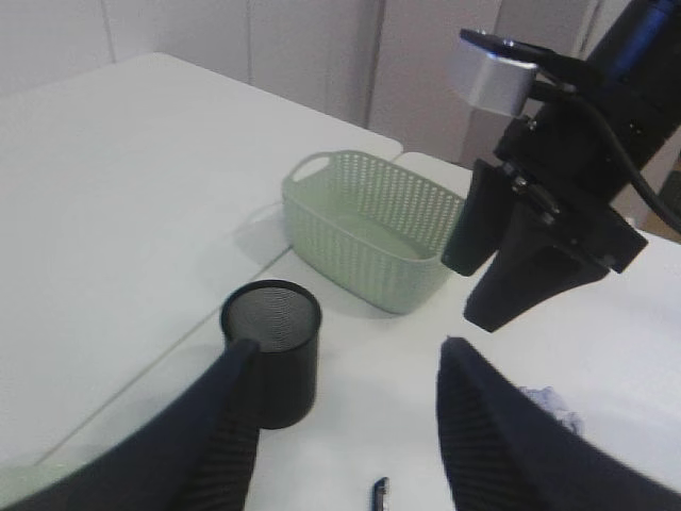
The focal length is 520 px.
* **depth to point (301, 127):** 90.7 cm
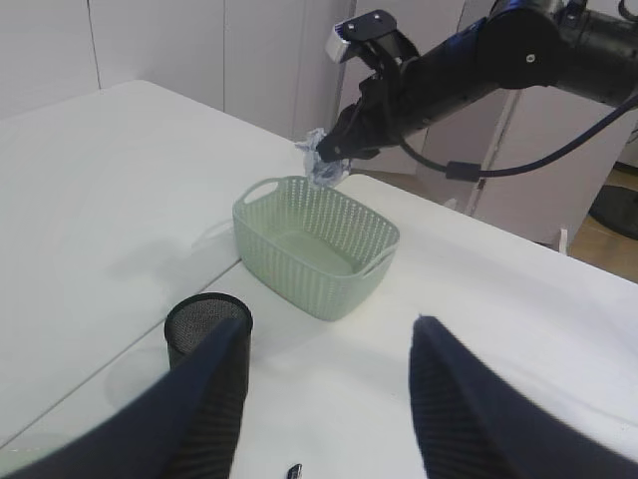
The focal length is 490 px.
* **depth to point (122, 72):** 111.0 cm
